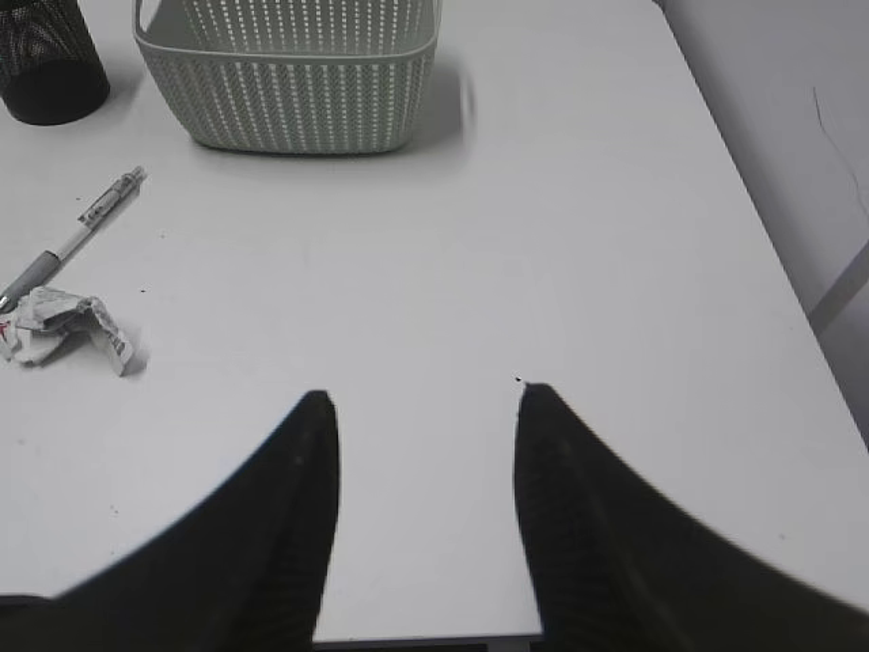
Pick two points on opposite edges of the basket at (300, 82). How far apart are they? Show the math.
Actual span ≈ 18.2 cm
Opposite edges: (154, 78), (428, 78)
Apparent span = 428 - 154 = 274 px
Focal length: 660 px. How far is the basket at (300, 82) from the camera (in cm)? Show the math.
Distance from the camera = focal length * actual span / apparent span = 660 * 18.2 / 274 = 43.8 cm
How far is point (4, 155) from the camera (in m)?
0.49
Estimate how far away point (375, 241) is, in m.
0.45
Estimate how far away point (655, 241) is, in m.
0.45
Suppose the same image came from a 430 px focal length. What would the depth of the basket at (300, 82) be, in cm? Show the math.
Distance from the camera = focal length * actual span / apparent span = 430 * 18.2 / 274 = 28.6 cm
